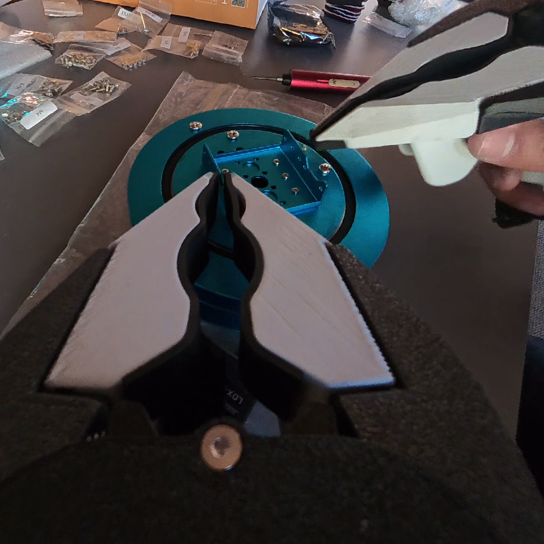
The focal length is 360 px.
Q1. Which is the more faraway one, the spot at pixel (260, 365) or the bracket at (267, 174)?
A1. The bracket at (267, 174)

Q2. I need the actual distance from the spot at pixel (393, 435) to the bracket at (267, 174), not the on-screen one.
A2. 5.1 in

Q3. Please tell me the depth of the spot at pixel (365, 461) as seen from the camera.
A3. 2.3 in

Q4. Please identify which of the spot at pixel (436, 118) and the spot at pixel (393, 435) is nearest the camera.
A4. The spot at pixel (393, 435)

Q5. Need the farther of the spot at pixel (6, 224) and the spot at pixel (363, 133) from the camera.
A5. The spot at pixel (6, 224)

